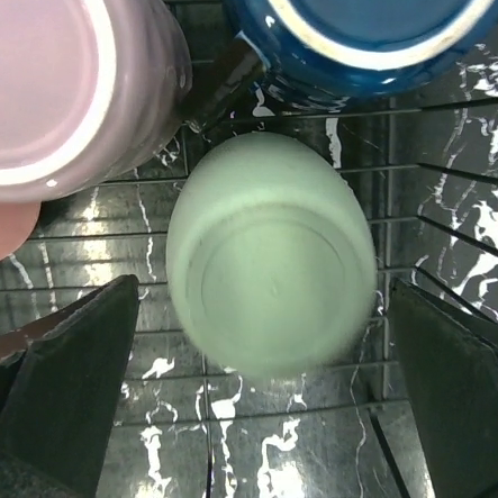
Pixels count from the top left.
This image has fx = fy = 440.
If the mauve cup near column 47, row 65 were pushed directly away from the pale green cup near column 272, row 256, would it move to the right or left in the image? Left
Would a block dropped immediately to the image-right of the pale green cup near column 272, row 256 crowd the space between the pale green cup near column 272, row 256 and the mauve cup near column 47, row 65? No
